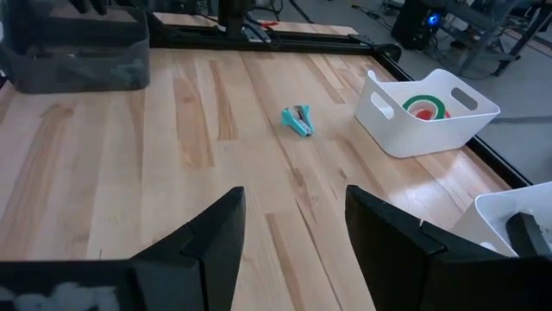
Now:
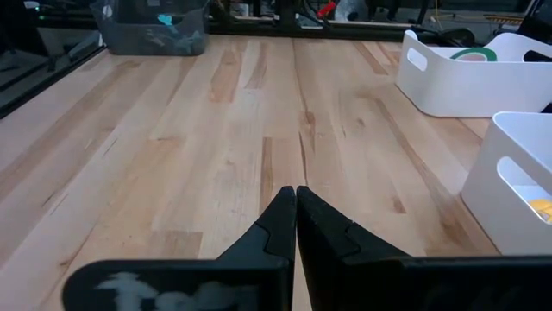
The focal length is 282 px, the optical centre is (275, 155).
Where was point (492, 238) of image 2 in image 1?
hidden
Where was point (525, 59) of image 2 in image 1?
[452, 95]
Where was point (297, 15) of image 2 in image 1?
[244, 27]
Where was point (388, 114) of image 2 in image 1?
[361, 160]
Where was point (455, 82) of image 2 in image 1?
[417, 134]
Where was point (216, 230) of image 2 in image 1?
out of view
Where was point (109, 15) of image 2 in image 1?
[3, 36]
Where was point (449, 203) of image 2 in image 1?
hidden
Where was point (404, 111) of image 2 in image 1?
[372, 153]
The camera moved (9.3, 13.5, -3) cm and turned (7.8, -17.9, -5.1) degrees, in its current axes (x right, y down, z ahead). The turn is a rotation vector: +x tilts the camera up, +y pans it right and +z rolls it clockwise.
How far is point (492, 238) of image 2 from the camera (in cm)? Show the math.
Same point in image 1: hidden, so can't triangulate
Depth by eye: about 22.6 cm
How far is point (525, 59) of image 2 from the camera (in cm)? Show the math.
Same point in image 1: (452, 95)
Lens distortion: small
With the camera's turn undone = (452, 95) rotated by (-7.8, 17.9, 5.1) degrees = (610, 147)
Parallax in y = 147 - 59 = 88 px
Pixels from centre = 147 - 155 = -8 px
Depth = (focal length * move down - pixels from centre * move ahead) / parallax = (282 * 13.5 - (-8) * (-3)) / 88 = (3807 - 24) / 88 = 3783 / 88 = 43.0 cm
